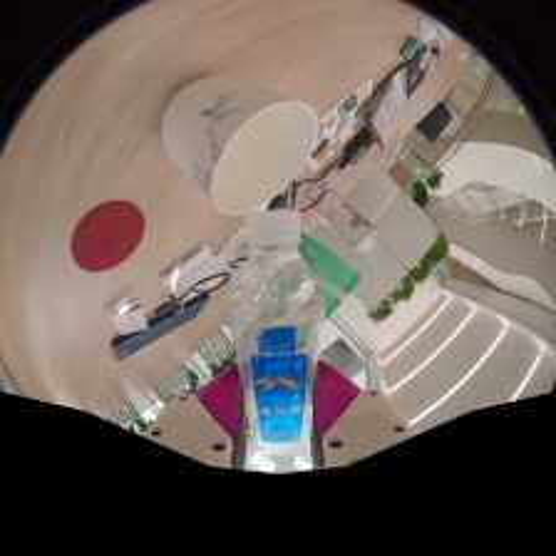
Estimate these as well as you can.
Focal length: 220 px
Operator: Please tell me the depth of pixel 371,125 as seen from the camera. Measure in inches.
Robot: 13.5 inches
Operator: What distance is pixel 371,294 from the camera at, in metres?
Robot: 2.691 metres
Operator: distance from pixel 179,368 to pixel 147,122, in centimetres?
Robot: 120.8 centimetres
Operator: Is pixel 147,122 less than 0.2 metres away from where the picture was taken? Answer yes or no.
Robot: Yes
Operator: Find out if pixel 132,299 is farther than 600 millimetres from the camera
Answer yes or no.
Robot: No
